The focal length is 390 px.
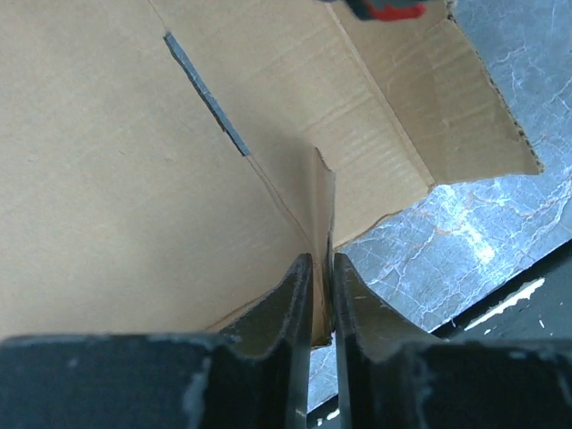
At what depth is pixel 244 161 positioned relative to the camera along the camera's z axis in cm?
18.0

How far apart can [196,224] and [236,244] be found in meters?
0.021

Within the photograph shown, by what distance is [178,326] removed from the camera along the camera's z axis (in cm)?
20.1

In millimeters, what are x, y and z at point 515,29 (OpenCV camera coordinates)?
(99, -80, 159)

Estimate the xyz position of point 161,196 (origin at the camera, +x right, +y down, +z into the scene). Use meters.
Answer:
(-0.056, -0.008, 0.186)

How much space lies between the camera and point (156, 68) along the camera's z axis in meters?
0.174

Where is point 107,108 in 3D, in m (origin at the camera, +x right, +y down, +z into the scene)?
(-0.077, -0.046, 0.179)

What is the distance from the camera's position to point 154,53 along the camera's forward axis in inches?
6.81

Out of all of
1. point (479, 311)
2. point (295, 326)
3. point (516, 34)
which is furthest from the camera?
point (479, 311)

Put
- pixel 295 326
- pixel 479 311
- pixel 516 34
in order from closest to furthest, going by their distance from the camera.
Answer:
pixel 295 326 < pixel 516 34 < pixel 479 311

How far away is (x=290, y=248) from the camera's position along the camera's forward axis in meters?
0.187

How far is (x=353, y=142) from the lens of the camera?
0.175 metres

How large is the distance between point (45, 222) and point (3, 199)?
21 millimetres

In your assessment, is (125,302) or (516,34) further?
(125,302)

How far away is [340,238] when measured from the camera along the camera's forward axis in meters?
0.184

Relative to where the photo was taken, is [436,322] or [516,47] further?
[436,322]

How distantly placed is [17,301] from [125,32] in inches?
5.42

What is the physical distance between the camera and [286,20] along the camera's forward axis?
16.6 centimetres

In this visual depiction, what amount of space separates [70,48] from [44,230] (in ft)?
0.271

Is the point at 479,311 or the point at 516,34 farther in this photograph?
the point at 479,311

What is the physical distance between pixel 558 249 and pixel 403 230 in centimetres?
7.9

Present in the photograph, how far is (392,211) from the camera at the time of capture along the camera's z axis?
7.10 inches
